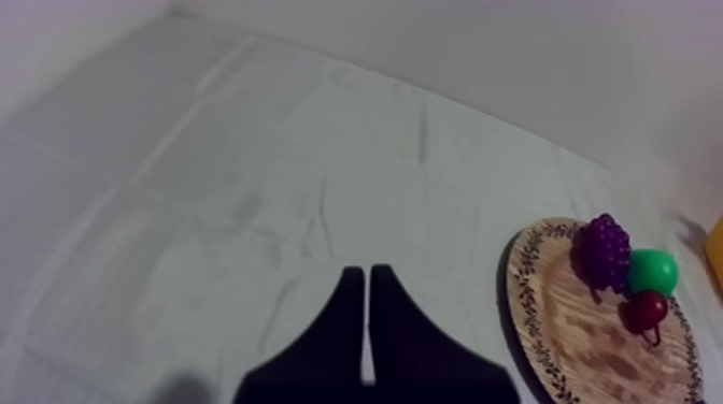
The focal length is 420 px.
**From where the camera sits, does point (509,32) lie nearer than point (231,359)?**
no

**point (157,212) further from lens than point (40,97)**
no

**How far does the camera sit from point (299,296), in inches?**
approximately 12.8in

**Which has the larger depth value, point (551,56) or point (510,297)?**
point (551,56)

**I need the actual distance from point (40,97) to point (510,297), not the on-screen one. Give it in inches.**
approximately 23.8in

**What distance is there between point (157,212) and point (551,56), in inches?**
approximately 23.4in

